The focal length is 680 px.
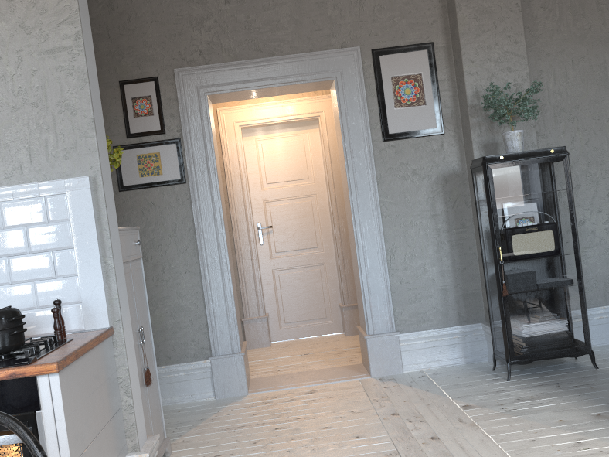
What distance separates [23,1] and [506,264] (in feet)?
10.4

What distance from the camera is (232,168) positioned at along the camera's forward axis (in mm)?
6765

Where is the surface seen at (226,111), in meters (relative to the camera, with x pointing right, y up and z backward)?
(-0.77, 1.15, -6.76)

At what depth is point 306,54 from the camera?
497cm

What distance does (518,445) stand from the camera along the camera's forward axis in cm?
329

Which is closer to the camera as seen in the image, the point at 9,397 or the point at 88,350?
the point at 9,397

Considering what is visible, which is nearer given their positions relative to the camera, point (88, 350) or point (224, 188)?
point (88, 350)

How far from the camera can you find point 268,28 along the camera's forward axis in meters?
4.98

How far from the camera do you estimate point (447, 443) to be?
3.43 m

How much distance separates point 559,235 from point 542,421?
4.46 ft

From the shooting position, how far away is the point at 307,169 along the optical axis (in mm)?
6978

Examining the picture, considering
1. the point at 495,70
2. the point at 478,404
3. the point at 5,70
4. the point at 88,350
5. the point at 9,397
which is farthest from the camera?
the point at 495,70

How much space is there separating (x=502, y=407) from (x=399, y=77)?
7.98 ft

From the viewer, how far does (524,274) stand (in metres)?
4.45

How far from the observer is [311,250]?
22.9 ft

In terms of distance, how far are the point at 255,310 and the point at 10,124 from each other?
4.10 meters

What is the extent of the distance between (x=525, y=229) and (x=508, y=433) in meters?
1.47

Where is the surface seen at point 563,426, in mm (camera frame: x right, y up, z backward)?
(1314, -1006, -3474)

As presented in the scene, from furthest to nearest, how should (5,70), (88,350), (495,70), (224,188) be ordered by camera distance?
(224,188) > (495,70) > (5,70) > (88,350)

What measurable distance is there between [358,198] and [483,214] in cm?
91

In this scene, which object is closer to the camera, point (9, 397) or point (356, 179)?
point (9, 397)

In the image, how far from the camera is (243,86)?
4959 mm

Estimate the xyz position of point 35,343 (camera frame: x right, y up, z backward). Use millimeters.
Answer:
(-1069, -457, -2701)
